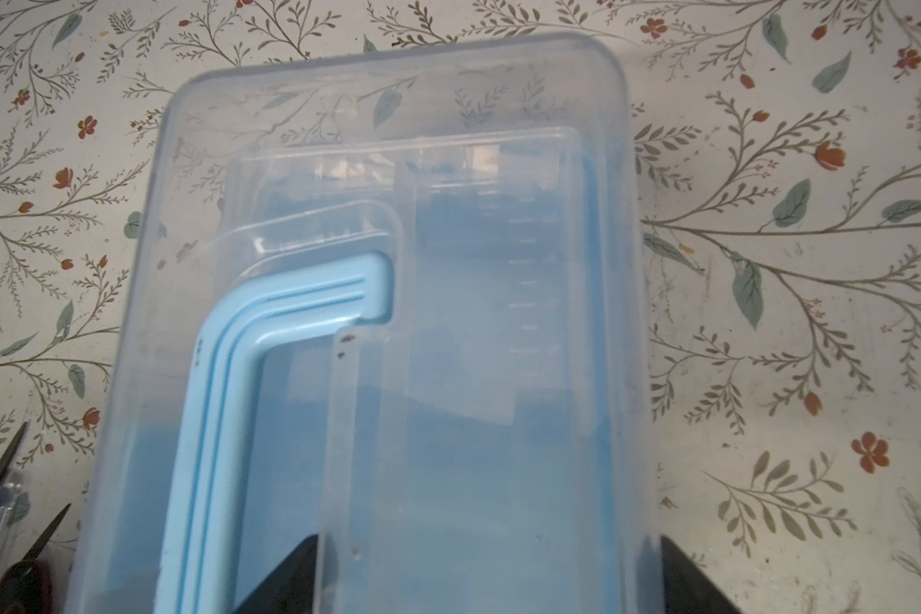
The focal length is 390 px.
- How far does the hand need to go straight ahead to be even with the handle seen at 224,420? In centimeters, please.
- roughly 1.9 centimeters
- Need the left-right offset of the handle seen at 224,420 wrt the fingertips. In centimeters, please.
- left: 6.6 centimeters
